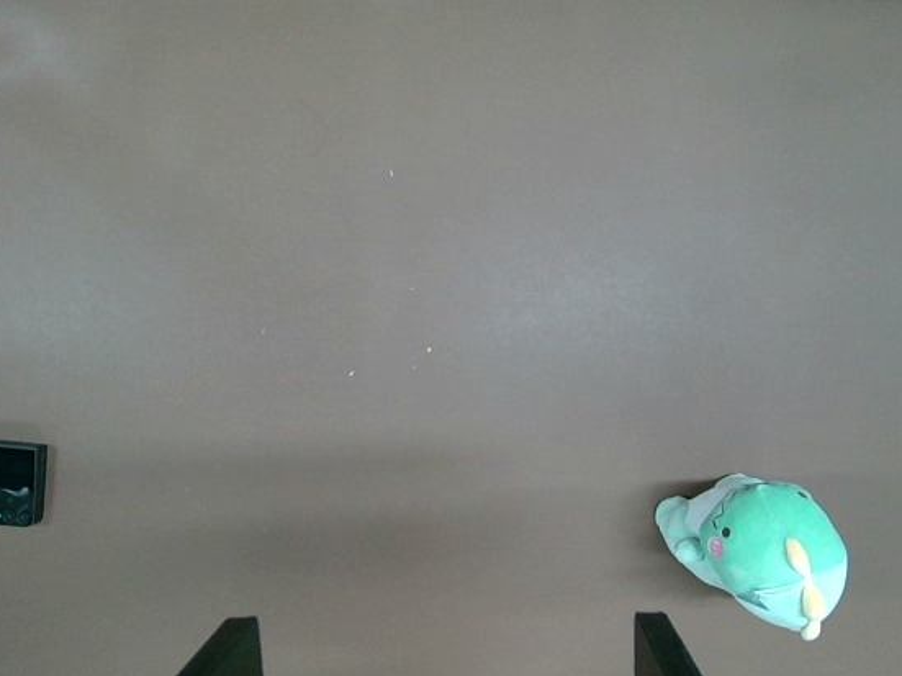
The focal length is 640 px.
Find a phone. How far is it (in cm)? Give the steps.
Position in the image: (5, 482)
Endpoints: (2, 524), (6, 441)
Size in pixels = sqrt((6 - 2)^2 + (524 - 441)^2) = 83 px
Physical size: about 8.6 cm
Depth = focal length * physical size / size in pixels = 640 * 8.6 / 83 = 66.3 cm
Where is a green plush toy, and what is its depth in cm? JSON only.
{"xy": [760, 554], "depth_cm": 47.5}
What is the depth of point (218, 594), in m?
0.652
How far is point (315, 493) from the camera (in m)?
0.644
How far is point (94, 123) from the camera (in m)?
0.615
